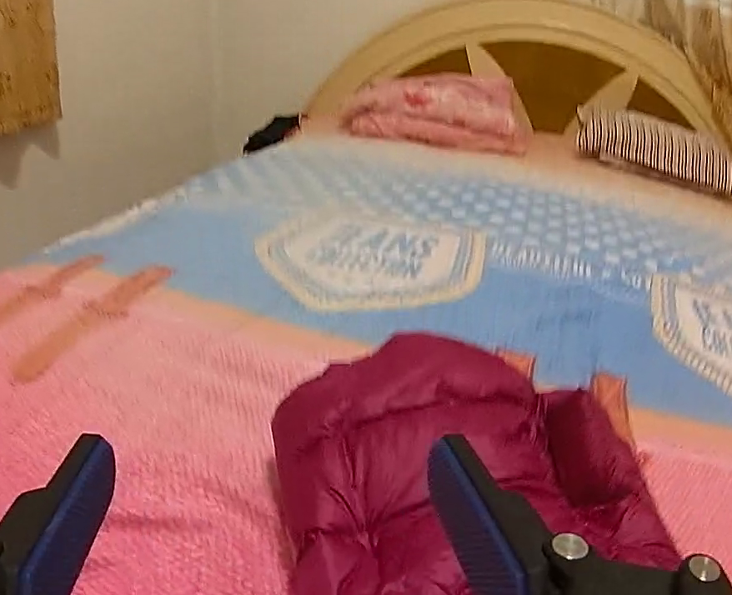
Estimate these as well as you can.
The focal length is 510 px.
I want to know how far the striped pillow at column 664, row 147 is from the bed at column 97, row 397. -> Approximately 1.67 meters.
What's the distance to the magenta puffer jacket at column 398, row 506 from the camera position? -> The camera is 0.26 meters from the magenta puffer jacket at column 398, row 506.
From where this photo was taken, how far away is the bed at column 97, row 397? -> Roughly 0.41 meters.
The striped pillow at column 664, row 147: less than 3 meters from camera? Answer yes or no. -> Yes.
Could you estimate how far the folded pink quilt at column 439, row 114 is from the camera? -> About 1.48 meters from the camera.
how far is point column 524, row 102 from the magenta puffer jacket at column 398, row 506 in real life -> They're about 1.83 meters apart.
